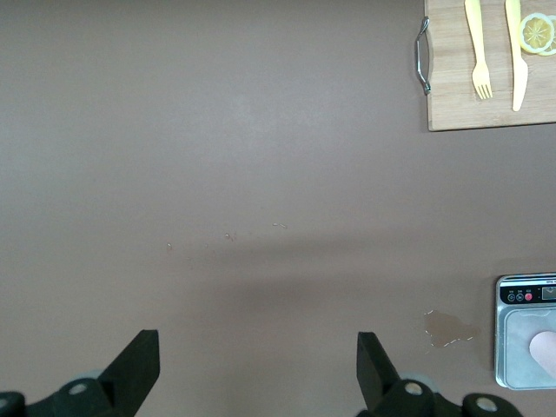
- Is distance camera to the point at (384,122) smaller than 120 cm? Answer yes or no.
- Yes.
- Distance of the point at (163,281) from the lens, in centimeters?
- Roughly 59.6 cm.
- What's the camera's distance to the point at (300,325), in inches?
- Roughly 23.8 in.
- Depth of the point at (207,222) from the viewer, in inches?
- Roughly 22.9 in.
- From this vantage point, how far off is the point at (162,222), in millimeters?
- Roughly 582 mm.
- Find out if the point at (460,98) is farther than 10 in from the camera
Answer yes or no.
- Yes.
